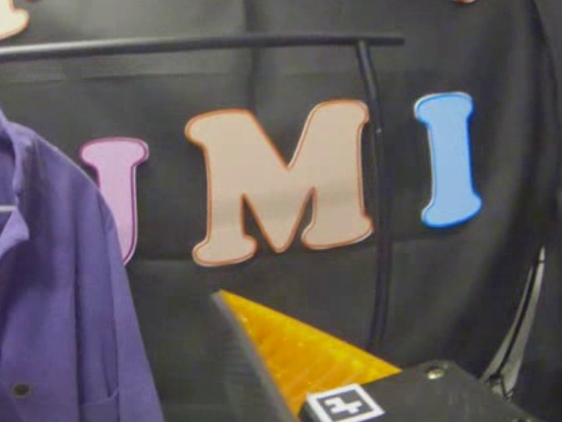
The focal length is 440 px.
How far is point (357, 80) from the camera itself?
823 millimetres

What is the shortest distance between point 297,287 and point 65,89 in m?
0.606

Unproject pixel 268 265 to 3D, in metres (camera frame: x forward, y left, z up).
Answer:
(0.800, 0.019, -0.113)

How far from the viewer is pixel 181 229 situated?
751mm

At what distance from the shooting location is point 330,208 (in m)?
0.812

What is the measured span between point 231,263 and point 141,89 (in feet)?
1.286

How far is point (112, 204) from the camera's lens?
2.341 feet

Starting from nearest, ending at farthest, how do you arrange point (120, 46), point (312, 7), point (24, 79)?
point (120, 46)
point (24, 79)
point (312, 7)

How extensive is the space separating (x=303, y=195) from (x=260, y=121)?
170 millimetres

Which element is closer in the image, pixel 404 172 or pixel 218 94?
pixel 218 94

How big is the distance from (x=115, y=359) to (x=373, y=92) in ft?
1.499

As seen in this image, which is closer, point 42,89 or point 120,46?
point 120,46

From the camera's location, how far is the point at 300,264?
32.13 inches

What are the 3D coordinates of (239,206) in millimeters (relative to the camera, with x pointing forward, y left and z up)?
(767, 73, 10)

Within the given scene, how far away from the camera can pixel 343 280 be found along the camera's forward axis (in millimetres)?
839

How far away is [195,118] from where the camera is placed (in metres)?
0.731

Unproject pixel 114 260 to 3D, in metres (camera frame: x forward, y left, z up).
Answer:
(0.477, 0.189, -0.069)

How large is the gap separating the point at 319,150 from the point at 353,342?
437 mm

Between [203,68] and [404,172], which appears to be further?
[404,172]

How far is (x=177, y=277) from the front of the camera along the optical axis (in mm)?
757

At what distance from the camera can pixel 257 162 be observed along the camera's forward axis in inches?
29.98

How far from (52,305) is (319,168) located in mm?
531

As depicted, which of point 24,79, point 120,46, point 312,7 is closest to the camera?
point 120,46
